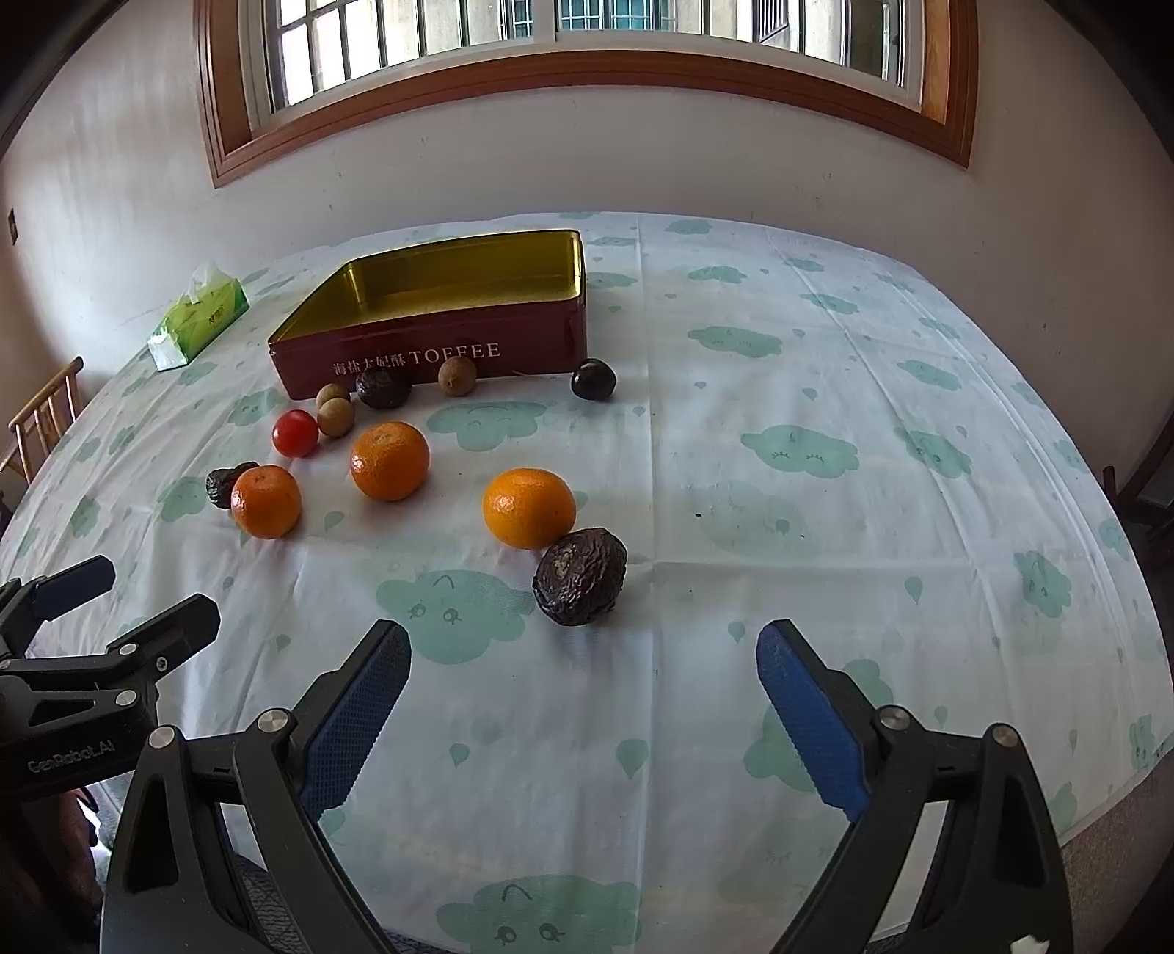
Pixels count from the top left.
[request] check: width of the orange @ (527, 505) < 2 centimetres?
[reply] Nope.
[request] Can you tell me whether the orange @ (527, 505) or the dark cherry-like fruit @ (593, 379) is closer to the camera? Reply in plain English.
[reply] The nearer one is the orange.
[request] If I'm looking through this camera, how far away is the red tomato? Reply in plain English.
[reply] Depth: 23.1 centimetres.
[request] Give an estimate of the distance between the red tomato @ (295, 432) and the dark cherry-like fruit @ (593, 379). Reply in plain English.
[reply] Looks like 18.4 centimetres.
